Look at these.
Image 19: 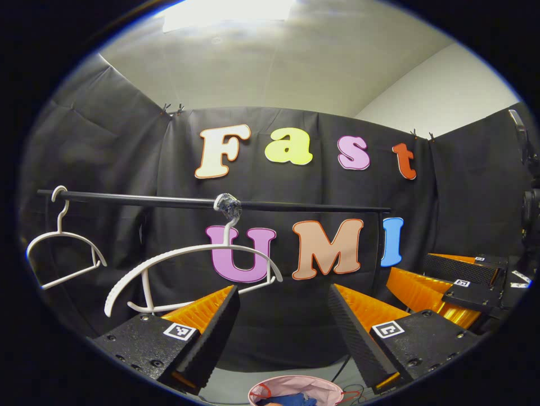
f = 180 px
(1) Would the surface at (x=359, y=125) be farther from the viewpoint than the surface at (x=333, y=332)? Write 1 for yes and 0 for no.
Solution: 1
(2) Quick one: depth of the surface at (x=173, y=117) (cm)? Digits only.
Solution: 90.6
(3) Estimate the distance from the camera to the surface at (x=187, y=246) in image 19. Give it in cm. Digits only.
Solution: 73.4
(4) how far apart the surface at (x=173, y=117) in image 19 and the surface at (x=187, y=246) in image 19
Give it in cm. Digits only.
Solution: 89.0
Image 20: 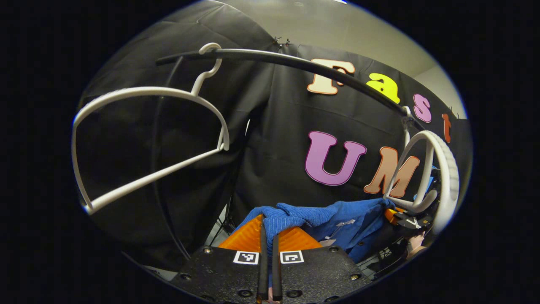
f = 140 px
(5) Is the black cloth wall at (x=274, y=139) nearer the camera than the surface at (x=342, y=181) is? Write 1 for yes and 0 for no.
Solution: 0
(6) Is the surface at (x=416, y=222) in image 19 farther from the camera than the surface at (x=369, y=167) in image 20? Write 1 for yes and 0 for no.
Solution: 1
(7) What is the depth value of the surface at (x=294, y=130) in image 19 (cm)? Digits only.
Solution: 84.4
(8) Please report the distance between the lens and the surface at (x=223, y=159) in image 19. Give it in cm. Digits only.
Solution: 83.8
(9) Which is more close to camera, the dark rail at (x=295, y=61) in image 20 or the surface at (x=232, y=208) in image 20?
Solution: dark rail at (x=295, y=61) in image 20
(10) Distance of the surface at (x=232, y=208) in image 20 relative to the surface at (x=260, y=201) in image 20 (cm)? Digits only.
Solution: 27.5
